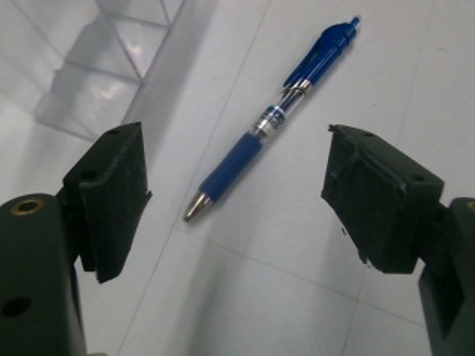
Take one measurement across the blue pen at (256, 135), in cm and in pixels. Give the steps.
Real size ≈ 14.1 cm
Opposite edges: (187, 220), (347, 24)
Apparent size = √((347 - 187)² + (220 - 24)²) = 253 px
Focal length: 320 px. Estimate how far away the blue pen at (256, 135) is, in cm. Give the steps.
Depth = focal length × real size / apparent size = 320 × 14.1 / 253 = 17.8 cm
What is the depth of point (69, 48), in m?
0.20
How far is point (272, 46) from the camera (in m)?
0.19
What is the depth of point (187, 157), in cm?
17.5
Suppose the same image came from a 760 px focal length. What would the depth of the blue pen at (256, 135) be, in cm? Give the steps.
Depth = focal length × real size / apparent size = 760 × 14.1 / 253 = 42.4 cm
